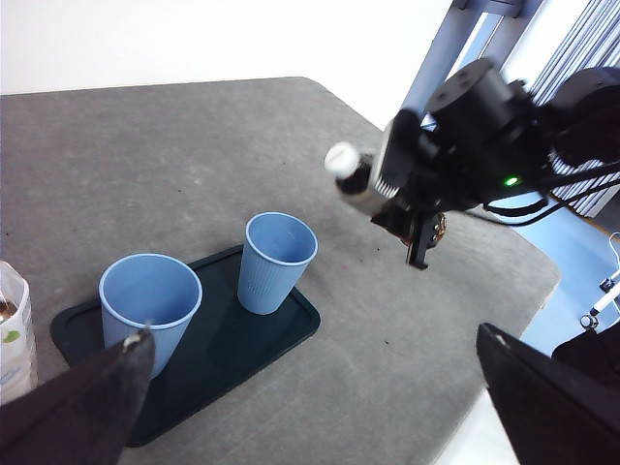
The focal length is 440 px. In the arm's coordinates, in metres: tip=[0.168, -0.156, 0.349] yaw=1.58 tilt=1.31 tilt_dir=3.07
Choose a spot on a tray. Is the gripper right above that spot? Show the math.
Tray: pixel (229, 343)
Where the gripper would land: below the picture
Offset right in the picture ~ -0.008 m
Offset up in the picture ~ 0.244 m
Picture right, in the arm's axes = (cos(yaw), sin(yaw)) = (cos(1.58), sin(1.58)) = (-0.009, 1.000)
Picture up, in the arm's axes = (-sin(yaw), cos(yaw)) = (-1.000, -0.009)
Move = offset right * picture right + offset up * picture up = -0.008 * (-0.009, 1.000) + 0.244 * (-1.000, -0.009) = (-0.244, -0.010) m
Goal = tip + move = (0.168, -0.156) + (-0.244, -0.010) = (-0.076, -0.166) m
Distance to move = sqrt((-0.244)**2 + (-0.010)**2) = 0.244 m
Lined up (within 0.02 m)? 0.244 >= 0.02, so no
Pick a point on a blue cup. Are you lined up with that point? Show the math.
Blue cup: pixel (153, 290)
Where the gripper would land: below the picture
Offset right in the picture ~ -0.093 m
Offset up in the picture ~ 0.229 m
Picture right, in the arm's axes = (cos(yaw), sin(yaw)) = (cos(1.58), sin(1.58)) = (-0.009, 1.000)
Picture up, in the arm's axes = (-sin(yaw), cos(yaw)) = (-1.000, -0.009)
Move = offset right * picture right + offset up * picture up = -0.093 * (-0.009, 1.000) + 0.229 * (-1.000, -0.009) = (-0.228, -0.095) m
Goal = tip + move = (0.168, -0.156) + (-0.228, -0.095) = (-0.060, -0.251) m
Distance to move = sqrt((-0.228)**2 + (-0.095)**2) = 0.247 m
Lined up (within 0.02 m)? 0.247 >= 0.02, so no
